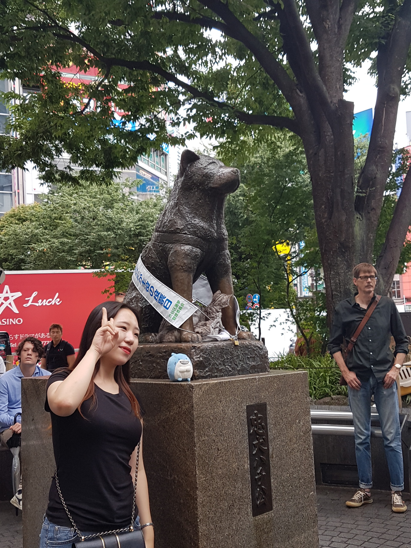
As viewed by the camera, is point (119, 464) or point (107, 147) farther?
point (107, 147)

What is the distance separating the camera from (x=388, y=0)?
8.55 m

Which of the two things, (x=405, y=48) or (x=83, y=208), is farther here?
(x=83, y=208)

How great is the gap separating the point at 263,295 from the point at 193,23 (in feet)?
20.3

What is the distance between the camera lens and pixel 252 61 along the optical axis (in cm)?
990

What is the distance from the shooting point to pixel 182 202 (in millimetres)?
3453

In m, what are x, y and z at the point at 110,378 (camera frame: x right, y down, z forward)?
(-0.44, 0.49, 2.43)

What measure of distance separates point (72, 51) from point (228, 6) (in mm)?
3236

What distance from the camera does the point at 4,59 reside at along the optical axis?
877cm

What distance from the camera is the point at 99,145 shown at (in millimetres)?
10273

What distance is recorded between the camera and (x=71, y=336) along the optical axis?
14273 millimetres

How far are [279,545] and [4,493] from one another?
12.3ft

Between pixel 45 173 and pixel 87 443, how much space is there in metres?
9.25

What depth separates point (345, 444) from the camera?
5.36 meters

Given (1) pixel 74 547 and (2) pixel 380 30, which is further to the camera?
(2) pixel 380 30

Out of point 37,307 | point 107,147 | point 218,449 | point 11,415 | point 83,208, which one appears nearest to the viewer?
point 218,449

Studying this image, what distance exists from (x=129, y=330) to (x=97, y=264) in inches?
933

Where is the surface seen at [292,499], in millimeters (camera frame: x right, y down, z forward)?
(544, 1407, 3252)

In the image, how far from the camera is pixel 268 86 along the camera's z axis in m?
10.1

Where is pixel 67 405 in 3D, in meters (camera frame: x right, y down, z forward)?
(-0.54, 0.51, 2.04)

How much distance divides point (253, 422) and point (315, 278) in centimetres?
986

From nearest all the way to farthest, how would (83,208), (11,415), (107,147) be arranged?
(11,415)
(107,147)
(83,208)

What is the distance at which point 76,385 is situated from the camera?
2068 millimetres
